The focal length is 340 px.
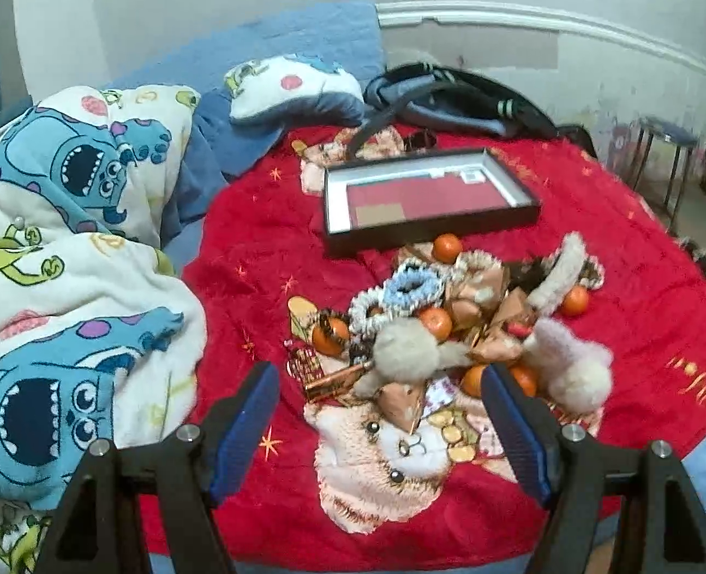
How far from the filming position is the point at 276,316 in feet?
1.242

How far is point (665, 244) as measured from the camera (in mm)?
332

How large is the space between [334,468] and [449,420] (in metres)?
0.106

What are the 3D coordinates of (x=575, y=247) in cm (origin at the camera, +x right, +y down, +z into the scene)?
(23.9, -4.1, 30.4)

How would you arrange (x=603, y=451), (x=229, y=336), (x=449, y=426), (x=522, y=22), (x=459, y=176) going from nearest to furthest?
(x=603, y=451), (x=449, y=426), (x=229, y=336), (x=459, y=176), (x=522, y=22)

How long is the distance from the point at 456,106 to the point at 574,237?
20.68 inches

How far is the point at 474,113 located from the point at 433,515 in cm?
77.8

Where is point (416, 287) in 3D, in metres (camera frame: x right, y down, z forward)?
(0.064, 0.000, 0.336)

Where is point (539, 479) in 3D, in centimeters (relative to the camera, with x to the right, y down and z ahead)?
(4.3, 4.7, 6.1)

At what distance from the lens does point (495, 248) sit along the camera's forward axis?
0.407m

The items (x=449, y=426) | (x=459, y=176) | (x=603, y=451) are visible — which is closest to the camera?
(x=603, y=451)

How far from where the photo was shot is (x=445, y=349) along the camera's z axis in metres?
0.276

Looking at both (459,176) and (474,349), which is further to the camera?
(459,176)

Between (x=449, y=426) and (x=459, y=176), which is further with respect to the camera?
(x=459, y=176)

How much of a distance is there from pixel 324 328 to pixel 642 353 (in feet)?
1.142

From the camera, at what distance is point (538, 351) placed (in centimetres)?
24.6

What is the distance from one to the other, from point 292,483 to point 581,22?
144.0 cm

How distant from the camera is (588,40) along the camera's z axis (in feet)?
2.334

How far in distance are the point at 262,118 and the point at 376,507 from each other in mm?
699

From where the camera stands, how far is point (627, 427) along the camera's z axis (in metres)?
0.219

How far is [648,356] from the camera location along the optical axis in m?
0.253

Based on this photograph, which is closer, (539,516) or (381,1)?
(539,516)

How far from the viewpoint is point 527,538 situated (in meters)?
0.175
